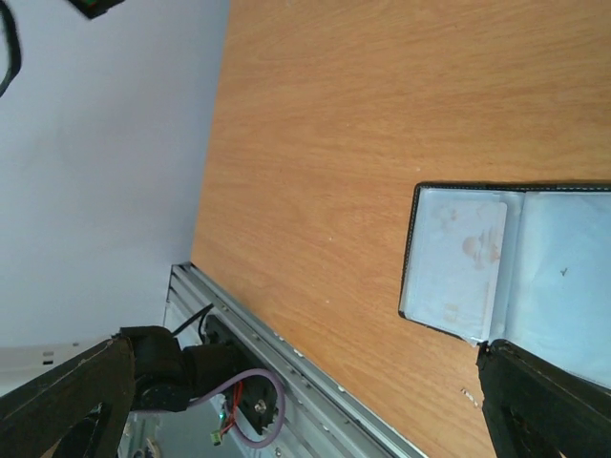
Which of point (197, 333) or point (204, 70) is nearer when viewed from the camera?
point (197, 333)

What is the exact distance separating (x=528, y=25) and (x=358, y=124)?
15.1 centimetres

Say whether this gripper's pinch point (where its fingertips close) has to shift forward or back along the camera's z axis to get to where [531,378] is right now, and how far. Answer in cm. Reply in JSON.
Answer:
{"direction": "back", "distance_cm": 2.3}

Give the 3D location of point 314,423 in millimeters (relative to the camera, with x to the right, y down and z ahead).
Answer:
(12, 193, 366)

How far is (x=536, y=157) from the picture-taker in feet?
0.73

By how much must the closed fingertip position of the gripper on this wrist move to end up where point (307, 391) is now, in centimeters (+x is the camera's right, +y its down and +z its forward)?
(0.5, 13.7, 29.0)

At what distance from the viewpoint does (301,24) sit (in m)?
0.44

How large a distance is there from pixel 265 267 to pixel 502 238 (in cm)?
29.5

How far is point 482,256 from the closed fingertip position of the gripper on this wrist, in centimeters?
18.1

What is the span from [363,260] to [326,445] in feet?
0.59

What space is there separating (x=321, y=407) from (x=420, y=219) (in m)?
0.21

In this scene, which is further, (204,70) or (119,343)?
(204,70)

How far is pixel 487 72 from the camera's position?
0.824 feet

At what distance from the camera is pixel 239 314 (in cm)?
53.1

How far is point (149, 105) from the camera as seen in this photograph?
2.137ft

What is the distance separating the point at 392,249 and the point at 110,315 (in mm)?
606

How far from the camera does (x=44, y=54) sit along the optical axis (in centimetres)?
55.7

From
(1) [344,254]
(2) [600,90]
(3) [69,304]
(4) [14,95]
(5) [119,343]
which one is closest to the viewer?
(5) [119,343]

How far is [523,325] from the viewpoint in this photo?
21.3cm

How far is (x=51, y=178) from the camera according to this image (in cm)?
59.7

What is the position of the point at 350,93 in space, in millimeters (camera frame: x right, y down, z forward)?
(46, -129, 362)

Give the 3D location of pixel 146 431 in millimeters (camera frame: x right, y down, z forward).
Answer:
(-335, 441, 796)

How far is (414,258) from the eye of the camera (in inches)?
10.81

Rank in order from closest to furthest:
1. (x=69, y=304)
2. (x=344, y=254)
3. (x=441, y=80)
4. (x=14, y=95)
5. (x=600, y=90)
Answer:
(x=600, y=90) < (x=441, y=80) < (x=344, y=254) < (x=14, y=95) < (x=69, y=304)

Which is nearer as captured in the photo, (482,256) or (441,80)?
(482,256)

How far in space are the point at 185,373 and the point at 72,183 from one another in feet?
1.29

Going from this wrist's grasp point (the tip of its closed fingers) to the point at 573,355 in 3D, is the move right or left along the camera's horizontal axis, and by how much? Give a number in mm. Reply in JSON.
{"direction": "right", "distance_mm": 139}
